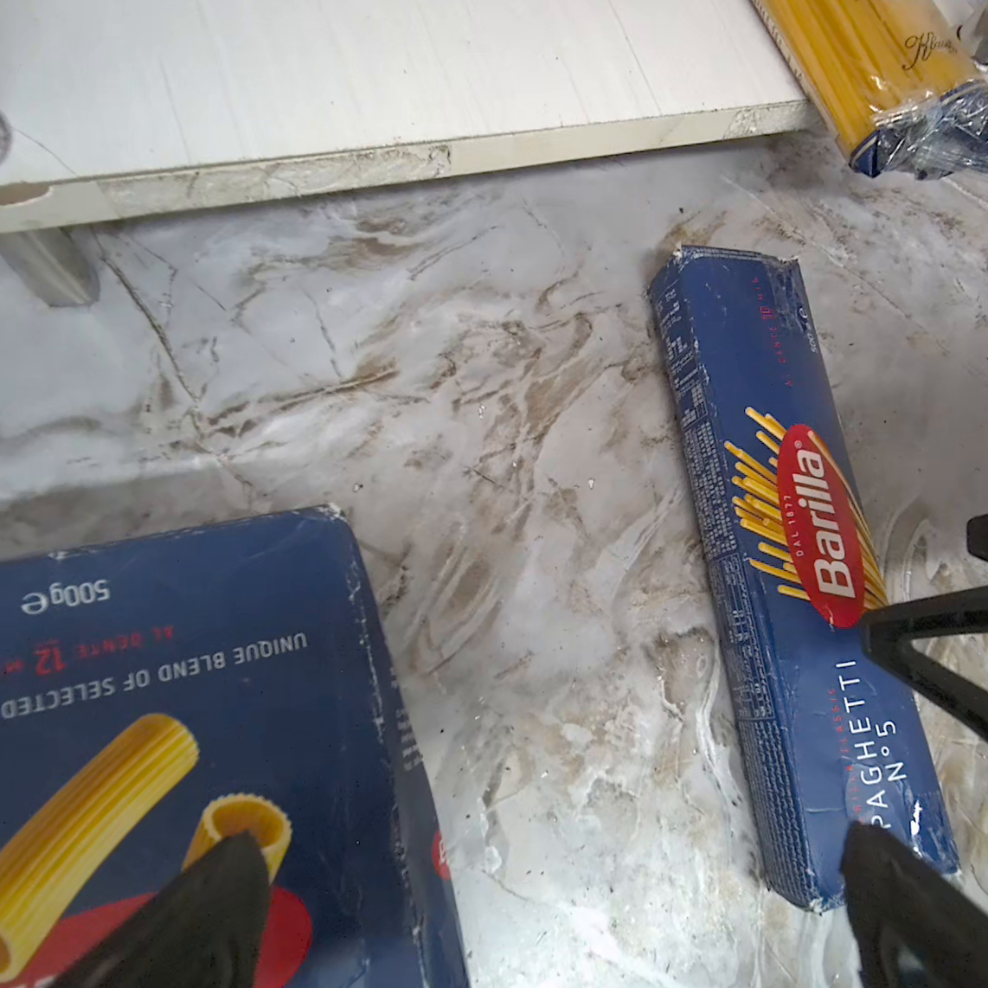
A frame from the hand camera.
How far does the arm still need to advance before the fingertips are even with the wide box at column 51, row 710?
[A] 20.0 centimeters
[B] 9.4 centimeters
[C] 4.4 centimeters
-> [C]
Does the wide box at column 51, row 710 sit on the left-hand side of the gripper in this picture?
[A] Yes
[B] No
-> [A]
